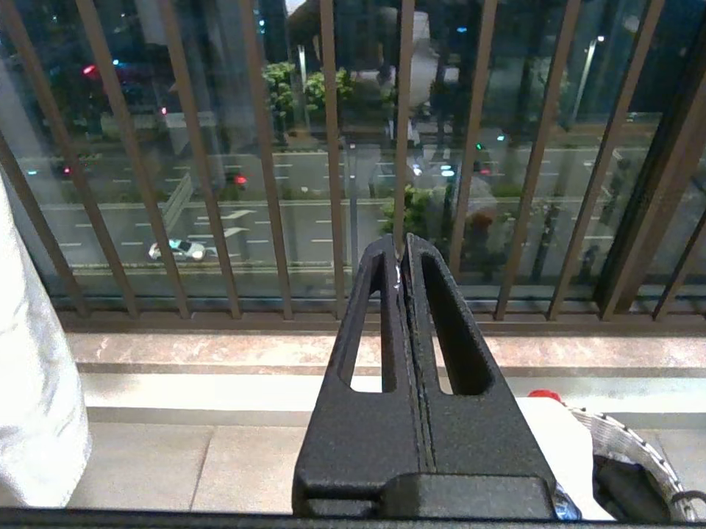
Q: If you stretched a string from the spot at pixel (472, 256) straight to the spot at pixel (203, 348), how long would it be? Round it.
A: about 66 cm
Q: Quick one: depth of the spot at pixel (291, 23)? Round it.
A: about 76 cm
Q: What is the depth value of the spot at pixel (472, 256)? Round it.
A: about 107 cm
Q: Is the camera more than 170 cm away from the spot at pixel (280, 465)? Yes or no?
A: no
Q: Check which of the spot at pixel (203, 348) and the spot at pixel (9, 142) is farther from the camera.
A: the spot at pixel (203, 348)
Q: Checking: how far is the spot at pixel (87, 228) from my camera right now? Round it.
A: about 105 cm
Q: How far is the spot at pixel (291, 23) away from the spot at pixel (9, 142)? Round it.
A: about 61 cm
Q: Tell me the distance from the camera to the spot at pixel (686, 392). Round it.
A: about 118 cm
